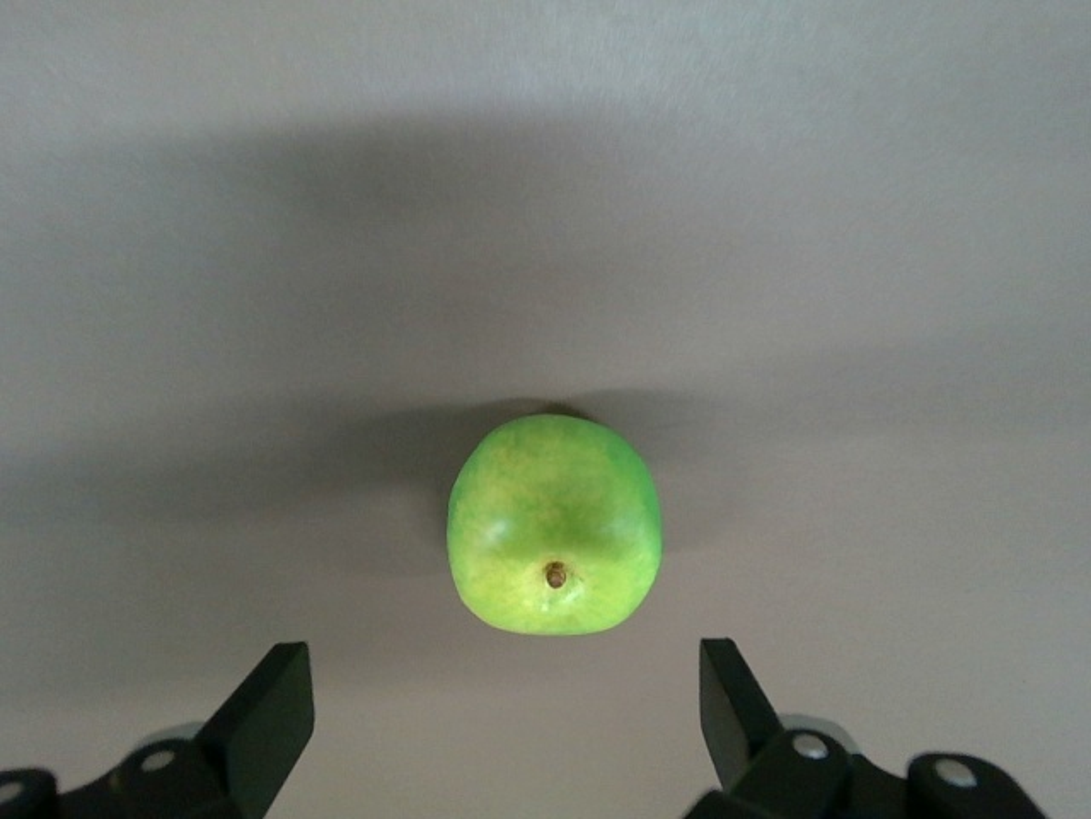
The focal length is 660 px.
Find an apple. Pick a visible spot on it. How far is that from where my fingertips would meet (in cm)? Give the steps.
Where the fingertips would meet: at (506, 652), depth ≈ 16.4 cm
Apple: at (554, 524), depth ≈ 21.7 cm
Ahead = object depth - fingertip depth = 21.7 - 16.4 = 5.3 cm
Right of the fingertips ≈ 1.3 cm
Down from the fingertips ≈ -2.3 cm
Total distance = sqrt(ahead^2 + right^2 + down^2) = sqrt(5.3^2 + 1.3^2 + (-2.3)^2) = 5.9 cm
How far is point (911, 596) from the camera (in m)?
0.311
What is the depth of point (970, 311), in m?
0.253
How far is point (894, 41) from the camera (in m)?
0.214
